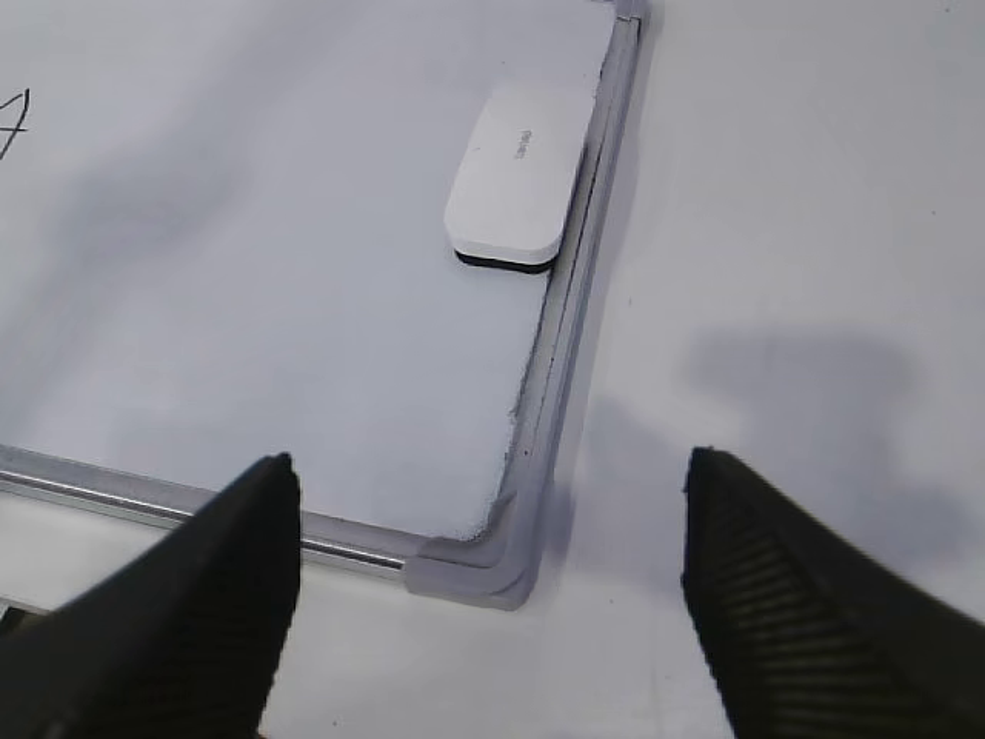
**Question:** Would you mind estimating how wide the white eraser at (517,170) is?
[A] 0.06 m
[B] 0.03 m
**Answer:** [A]

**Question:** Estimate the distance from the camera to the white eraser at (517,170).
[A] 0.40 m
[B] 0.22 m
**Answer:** [A]

